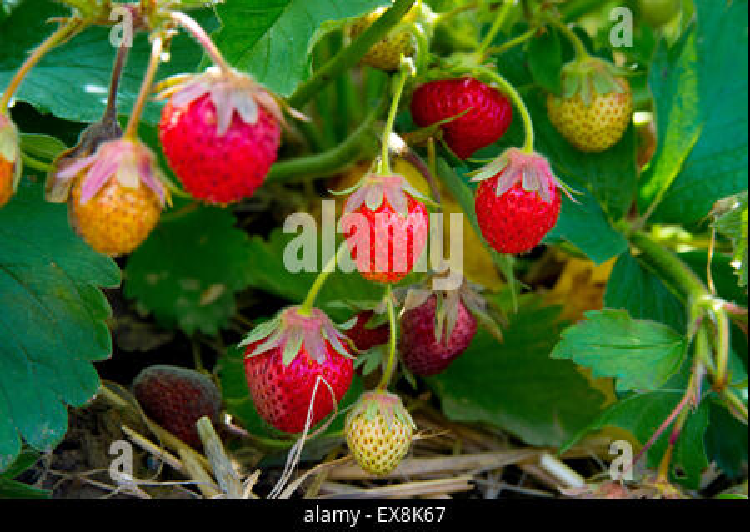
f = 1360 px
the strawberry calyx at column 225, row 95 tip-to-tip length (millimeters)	34
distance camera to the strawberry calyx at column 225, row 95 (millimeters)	322
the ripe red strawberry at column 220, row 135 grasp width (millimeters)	28
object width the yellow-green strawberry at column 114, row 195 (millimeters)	26
